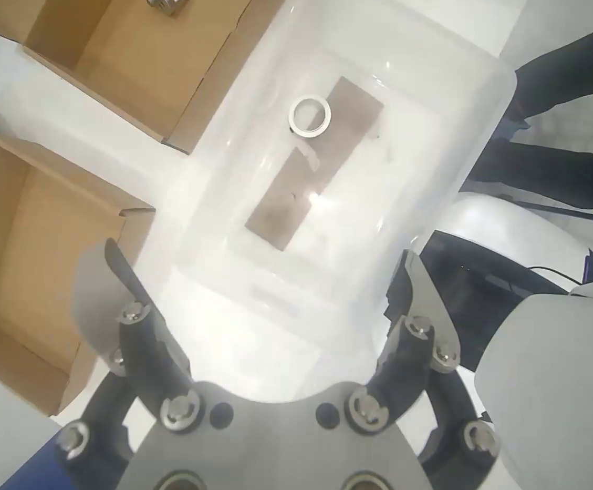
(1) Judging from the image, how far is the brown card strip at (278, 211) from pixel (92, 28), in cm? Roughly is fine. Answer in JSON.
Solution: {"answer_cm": 34}
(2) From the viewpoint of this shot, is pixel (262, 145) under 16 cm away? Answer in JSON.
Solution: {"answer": false}
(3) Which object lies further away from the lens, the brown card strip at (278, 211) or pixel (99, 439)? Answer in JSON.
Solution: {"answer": "brown card strip at (278, 211)"}
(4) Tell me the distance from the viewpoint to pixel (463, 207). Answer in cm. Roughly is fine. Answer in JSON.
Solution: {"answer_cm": 68}
